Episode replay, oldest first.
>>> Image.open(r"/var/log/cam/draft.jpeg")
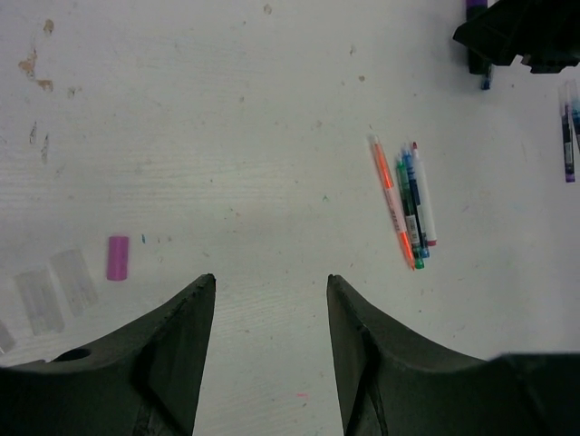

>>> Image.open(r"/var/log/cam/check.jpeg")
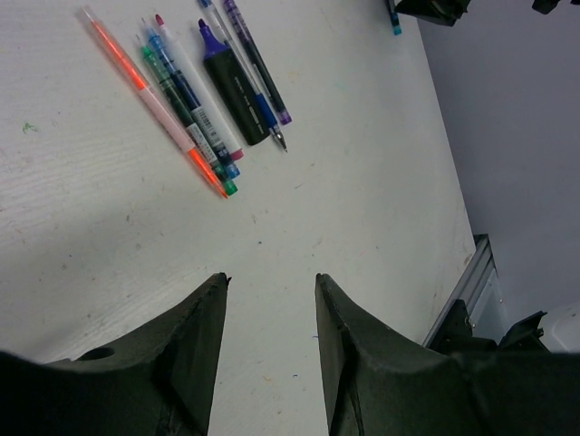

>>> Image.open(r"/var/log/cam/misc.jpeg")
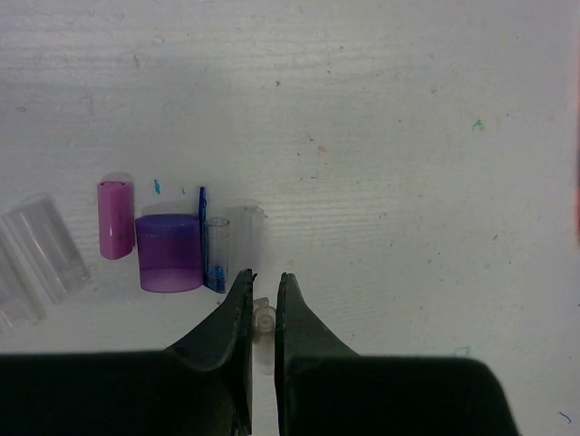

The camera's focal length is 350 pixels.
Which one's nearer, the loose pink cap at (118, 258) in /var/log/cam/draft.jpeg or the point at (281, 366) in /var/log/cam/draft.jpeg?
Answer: The loose pink cap at (118, 258) in /var/log/cam/draft.jpeg
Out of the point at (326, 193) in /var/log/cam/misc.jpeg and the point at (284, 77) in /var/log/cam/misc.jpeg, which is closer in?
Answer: The point at (284, 77) in /var/log/cam/misc.jpeg
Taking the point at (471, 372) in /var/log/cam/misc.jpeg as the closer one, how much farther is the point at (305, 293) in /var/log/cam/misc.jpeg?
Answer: About 15 centimetres
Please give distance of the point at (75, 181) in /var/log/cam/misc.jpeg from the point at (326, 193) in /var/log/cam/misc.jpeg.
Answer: About 11 centimetres
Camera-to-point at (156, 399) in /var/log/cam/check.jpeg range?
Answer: About 6 centimetres
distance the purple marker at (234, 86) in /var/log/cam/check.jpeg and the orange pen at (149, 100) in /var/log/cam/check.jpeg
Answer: About 7 centimetres
